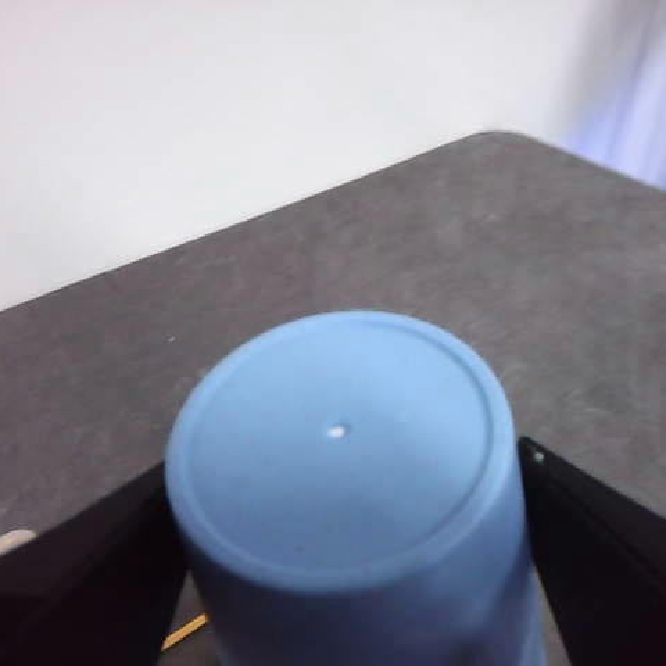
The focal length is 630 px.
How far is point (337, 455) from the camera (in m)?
0.097
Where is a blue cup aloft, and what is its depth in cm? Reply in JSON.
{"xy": [342, 468], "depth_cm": 9.6}
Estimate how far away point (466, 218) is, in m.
0.714
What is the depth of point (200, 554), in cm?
9.2
